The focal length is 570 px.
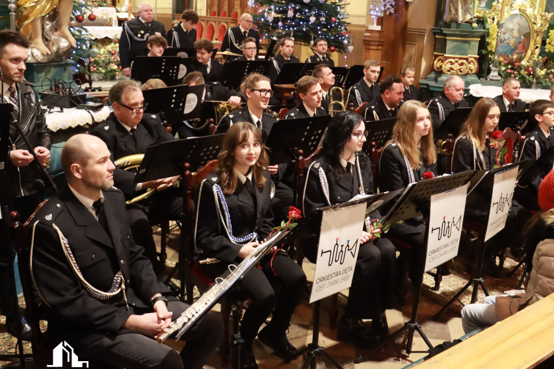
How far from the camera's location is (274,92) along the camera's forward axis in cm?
766

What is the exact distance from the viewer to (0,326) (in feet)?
12.3

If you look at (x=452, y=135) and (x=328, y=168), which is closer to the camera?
(x=328, y=168)

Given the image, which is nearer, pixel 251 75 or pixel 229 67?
pixel 251 75

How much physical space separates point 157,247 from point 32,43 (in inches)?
91.6

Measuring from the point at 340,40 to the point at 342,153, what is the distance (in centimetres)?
728

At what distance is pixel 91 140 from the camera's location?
2.64m

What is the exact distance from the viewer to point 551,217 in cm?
260

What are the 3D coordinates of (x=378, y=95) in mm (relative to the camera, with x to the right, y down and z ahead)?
(1230, -1077, 6843)

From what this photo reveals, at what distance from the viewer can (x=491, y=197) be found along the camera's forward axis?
388 cm

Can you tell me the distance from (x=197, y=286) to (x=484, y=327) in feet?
5.39

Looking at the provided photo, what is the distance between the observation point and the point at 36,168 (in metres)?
3.77

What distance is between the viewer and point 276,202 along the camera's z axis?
15.2 feet

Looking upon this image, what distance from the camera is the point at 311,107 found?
215 inches

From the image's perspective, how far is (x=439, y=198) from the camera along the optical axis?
342cm

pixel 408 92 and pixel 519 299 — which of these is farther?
pixel 408 92

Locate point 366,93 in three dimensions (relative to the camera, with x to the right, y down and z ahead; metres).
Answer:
(1.14, -1.16, 7.23)

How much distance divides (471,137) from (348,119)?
5.03 feet

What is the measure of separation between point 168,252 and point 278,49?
5.27m

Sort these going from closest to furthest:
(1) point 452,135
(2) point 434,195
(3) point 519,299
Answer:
(3) point 519,299 < (2) point 434,195 < (1) point 452,135

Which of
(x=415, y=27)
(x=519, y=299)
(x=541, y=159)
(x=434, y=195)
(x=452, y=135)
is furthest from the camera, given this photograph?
(x=415, y=27)

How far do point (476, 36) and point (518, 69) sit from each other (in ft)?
3.13

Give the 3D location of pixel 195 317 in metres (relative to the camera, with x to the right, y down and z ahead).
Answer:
(-0.34, 0.56, 2.41)
